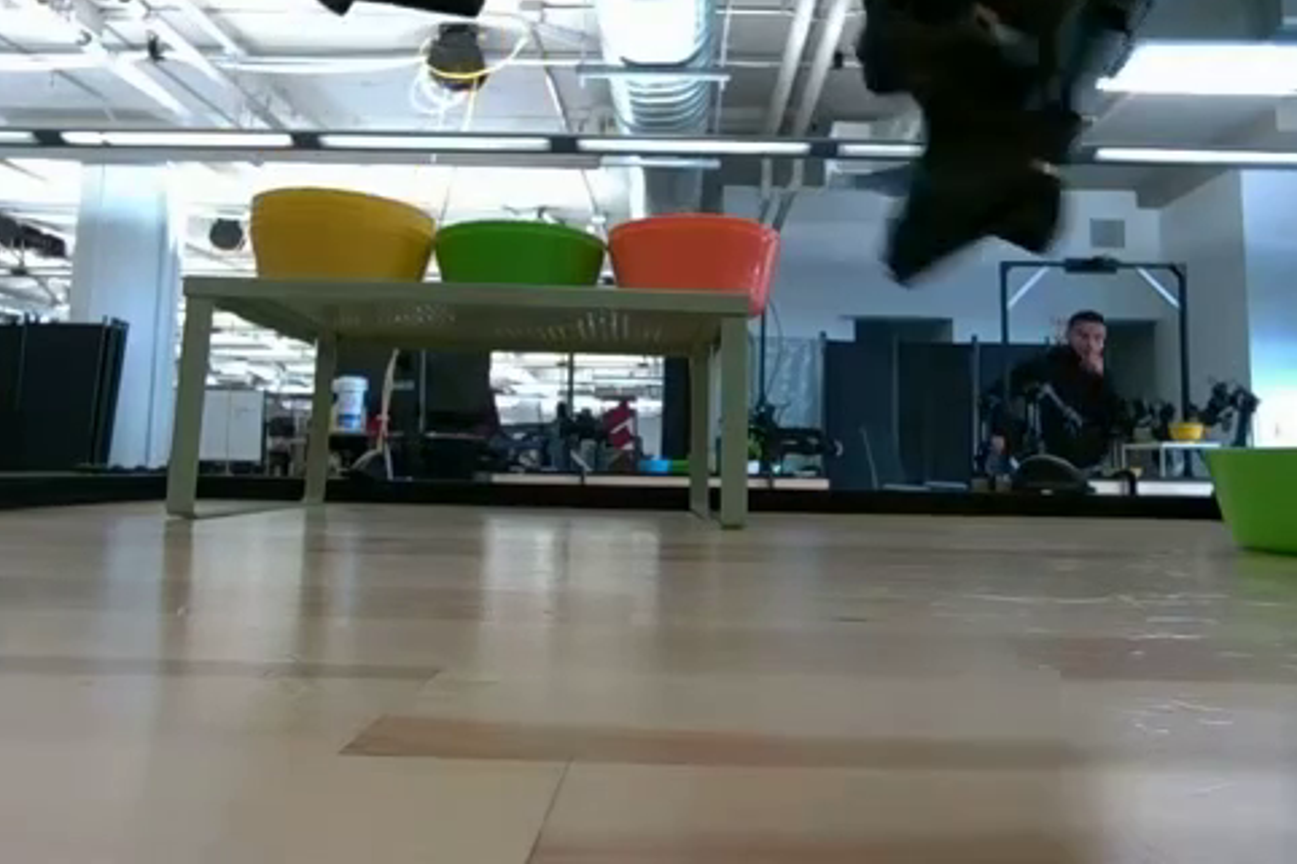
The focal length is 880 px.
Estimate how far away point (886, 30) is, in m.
0.399
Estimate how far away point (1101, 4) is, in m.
0.367
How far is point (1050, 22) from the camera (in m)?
0.301
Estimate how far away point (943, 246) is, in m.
0.388
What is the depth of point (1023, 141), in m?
0.349
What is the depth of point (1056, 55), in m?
0.313
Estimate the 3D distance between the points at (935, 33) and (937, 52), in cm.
1.3
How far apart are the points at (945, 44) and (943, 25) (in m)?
0.010
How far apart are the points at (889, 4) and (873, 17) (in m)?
0.011
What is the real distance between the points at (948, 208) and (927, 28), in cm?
8.9
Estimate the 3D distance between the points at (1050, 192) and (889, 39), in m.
0.110
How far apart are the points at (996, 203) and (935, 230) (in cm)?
4.3
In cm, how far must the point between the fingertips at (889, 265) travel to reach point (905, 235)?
1.7
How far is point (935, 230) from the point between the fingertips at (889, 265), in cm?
2.5
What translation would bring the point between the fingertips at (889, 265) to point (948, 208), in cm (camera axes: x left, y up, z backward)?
-2.0, 2.1, 2.0
